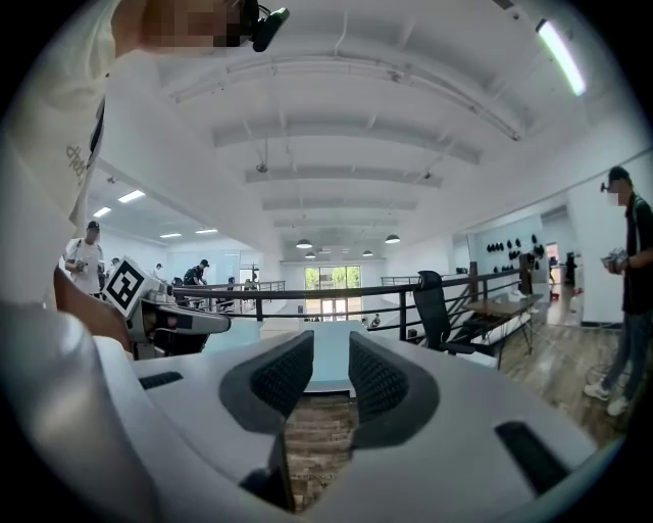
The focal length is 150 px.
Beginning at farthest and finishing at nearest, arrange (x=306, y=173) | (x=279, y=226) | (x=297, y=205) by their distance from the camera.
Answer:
(x=279, y=226) > (x=297, y=205) > (x=306, y=173)

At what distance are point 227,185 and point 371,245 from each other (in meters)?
6.082

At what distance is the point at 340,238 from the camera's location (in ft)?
22.110

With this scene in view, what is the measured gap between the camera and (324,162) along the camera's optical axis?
341.7cm

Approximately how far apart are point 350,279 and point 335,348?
5.805m

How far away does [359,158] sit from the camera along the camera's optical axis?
3.262 metres

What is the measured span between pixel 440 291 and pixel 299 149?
3572 mm

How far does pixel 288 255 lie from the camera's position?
6.668 meters

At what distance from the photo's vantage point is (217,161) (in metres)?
2.582

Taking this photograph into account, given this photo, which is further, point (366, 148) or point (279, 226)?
point (279, 226)

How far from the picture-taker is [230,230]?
10.895ft

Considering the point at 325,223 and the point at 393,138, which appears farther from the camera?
the point at 325,223

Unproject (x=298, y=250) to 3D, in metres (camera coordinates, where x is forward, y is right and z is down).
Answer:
(6.677, -1.294, -0.339)

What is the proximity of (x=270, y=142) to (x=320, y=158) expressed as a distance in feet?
3.921

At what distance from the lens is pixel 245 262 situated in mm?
5349

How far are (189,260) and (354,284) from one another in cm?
678.1

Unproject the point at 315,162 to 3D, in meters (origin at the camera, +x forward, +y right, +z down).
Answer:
(3.408, -0.297, -2.329)

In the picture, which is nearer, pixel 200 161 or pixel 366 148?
pixel 200 161

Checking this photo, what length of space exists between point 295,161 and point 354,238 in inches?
167.41

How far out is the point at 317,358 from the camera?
26.75 inches

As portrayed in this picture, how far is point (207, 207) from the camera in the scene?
248.4 centimetres

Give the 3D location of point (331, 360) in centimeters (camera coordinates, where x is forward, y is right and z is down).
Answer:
(66.2, 1.5, 48.6)

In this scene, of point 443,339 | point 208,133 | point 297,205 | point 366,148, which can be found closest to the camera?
point 443,339
